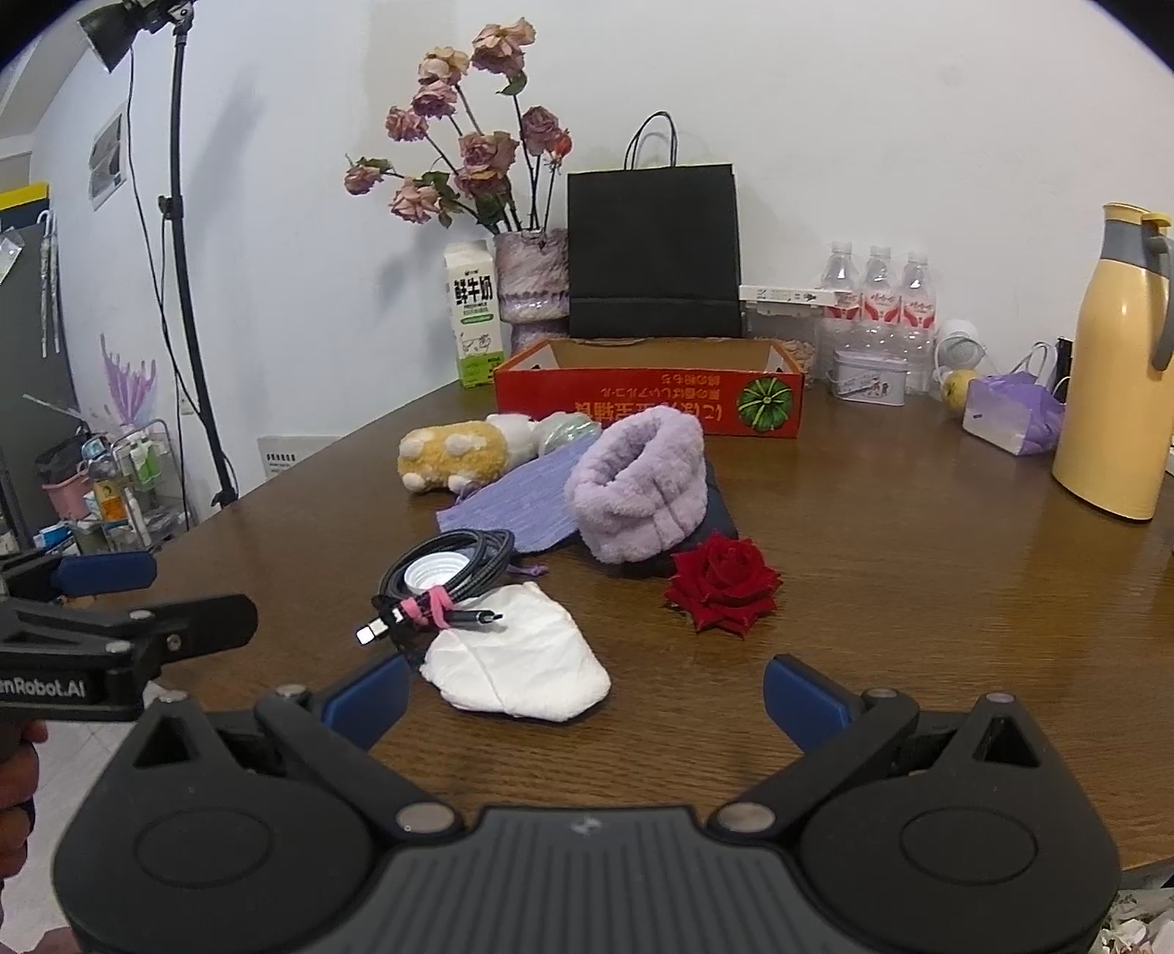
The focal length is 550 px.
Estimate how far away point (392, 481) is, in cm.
49.7
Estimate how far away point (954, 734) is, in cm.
7.2
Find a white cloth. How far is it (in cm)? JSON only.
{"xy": [527, 664], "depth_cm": 24.5}
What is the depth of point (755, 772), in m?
0.196
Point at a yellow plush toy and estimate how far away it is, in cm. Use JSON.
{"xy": [462, 455], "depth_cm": 41.9}
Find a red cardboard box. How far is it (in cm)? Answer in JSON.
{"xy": [743, 385], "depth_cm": 51.9}
